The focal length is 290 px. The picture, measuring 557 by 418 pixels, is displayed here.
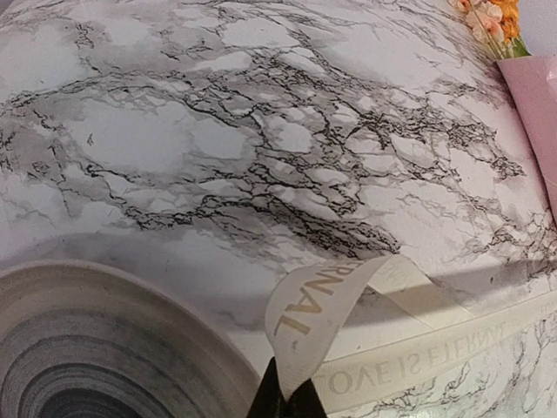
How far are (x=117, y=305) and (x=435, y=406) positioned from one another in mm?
191

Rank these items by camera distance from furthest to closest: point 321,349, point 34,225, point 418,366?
point 418,366, point 34,225, point 321,349

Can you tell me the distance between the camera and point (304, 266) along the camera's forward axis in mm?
150

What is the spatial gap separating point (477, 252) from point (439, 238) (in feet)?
0.137

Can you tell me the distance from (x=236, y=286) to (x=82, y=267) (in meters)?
0.073

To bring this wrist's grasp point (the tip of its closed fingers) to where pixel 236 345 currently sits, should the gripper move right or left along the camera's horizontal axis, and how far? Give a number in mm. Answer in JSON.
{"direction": "left", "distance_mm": 24}

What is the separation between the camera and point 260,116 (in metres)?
0.171

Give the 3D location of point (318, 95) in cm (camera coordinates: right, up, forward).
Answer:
(2.4, 8.1, 18.8)

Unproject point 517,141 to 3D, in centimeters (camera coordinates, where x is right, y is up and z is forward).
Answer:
(26.1, 8.2, 25.0)

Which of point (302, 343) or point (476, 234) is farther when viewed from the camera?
point (476, 234)

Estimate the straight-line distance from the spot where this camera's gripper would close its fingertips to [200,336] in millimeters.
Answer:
42

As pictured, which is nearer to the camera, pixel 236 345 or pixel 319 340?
pixel 319 340

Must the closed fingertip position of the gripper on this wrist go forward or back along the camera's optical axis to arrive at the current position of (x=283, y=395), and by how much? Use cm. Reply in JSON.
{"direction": "back", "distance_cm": 2.4}

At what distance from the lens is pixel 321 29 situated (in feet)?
0.703

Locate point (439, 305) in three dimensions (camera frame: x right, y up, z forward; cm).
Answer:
(9.8, -5.7, 16.2)

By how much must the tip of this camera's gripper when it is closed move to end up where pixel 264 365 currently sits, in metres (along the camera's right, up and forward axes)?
(-0.011, -0.020, 0.037)

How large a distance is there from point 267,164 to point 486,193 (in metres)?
0.183

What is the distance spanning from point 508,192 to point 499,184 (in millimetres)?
14

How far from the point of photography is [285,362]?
0.083 meters

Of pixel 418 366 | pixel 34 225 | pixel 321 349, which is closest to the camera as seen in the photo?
pixel 321 349

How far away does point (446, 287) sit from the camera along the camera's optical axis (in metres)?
0.168

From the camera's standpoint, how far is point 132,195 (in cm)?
13.9

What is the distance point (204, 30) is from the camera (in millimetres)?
185

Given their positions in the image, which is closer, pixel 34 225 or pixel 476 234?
pixel 34 225

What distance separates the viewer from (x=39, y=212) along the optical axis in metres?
0.122

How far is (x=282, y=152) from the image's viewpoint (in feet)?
0.548

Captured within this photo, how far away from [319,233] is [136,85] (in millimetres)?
145
